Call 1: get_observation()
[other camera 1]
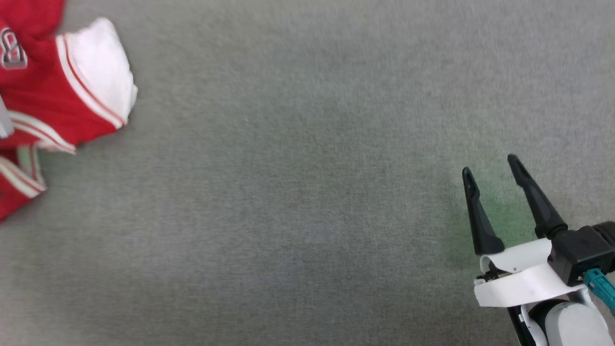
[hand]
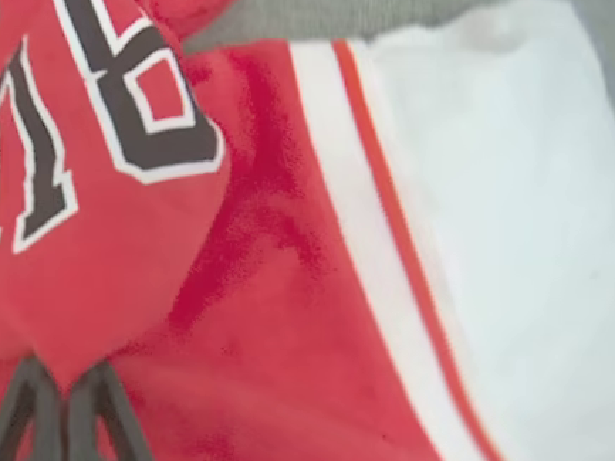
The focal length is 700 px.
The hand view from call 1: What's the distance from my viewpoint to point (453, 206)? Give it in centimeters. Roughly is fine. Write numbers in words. Seventeen centimetres
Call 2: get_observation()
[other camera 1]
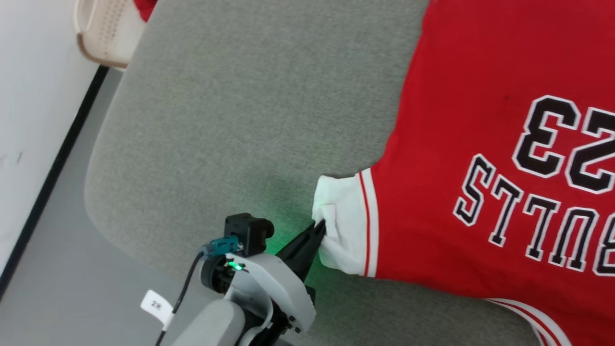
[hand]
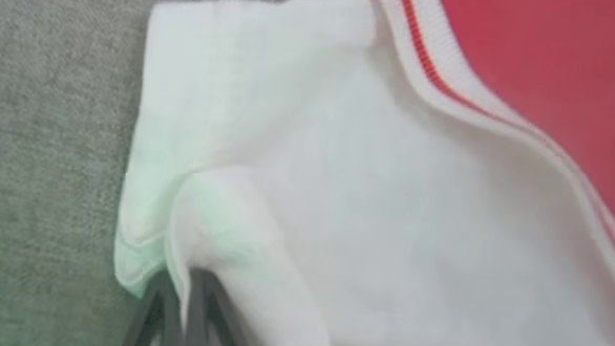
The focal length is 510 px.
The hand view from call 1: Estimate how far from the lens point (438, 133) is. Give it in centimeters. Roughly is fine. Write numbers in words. Seventeen centimetres
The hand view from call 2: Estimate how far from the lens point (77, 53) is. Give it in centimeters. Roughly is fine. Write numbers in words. Ten centimetres
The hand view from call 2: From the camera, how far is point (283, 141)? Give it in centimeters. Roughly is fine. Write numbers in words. Eleven centimetres
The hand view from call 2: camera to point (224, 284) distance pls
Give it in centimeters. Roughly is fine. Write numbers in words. Nine centimetres
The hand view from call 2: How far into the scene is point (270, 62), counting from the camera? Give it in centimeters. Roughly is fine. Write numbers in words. Eleven centimetres
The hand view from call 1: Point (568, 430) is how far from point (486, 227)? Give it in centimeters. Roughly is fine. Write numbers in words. Five centimetres
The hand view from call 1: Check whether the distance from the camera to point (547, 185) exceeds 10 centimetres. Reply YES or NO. YES
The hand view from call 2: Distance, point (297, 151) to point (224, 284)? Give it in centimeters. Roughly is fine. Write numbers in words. Three centimetres
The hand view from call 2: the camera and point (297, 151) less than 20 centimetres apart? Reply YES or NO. YES
